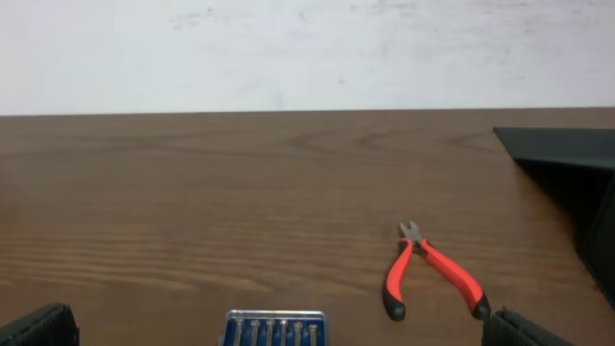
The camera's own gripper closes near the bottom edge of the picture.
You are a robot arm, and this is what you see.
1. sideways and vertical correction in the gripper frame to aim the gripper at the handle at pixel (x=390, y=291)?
right 7.9 cm, down 13.2 cm
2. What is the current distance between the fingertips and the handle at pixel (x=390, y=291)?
22.6 cm
